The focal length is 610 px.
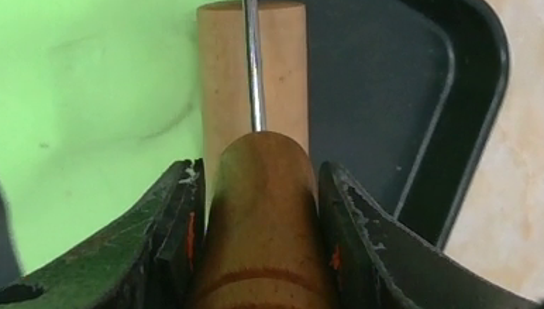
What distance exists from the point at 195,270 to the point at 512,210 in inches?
10.95

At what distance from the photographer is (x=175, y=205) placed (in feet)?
0.379

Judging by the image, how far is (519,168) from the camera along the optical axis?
0.347 m

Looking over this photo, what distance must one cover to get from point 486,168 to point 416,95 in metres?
0.067

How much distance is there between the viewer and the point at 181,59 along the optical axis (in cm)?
24.0

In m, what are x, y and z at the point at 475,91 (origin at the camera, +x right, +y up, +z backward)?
(0.102, 0.032, -0.303)

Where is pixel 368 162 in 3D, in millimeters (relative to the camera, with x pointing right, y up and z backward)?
(47, -4, -298)

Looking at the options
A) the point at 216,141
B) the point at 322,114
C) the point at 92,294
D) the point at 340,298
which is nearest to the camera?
the point at 92,294

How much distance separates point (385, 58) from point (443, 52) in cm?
3.7

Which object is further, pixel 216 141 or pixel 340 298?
pixel 216 141

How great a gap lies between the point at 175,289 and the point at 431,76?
0.753 ft

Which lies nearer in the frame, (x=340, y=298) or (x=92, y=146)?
(x=340, y=298)

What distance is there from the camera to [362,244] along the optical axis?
96 mm

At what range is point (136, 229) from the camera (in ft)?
0.333

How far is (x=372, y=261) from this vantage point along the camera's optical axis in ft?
0.294

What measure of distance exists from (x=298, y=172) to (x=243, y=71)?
0.245ft

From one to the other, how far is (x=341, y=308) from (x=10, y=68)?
0.161 m

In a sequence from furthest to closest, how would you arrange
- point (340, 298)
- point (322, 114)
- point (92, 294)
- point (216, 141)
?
point (322, 114)
point (216, 141)
point (340, 298)
point (92, 294)

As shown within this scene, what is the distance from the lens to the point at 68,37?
0.723 feet

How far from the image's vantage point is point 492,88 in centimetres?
29.9

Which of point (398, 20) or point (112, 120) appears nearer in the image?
point (112, 120)

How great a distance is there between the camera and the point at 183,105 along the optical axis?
0.808 ft

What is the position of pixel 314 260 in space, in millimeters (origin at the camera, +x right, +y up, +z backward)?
(8, -19, -112)
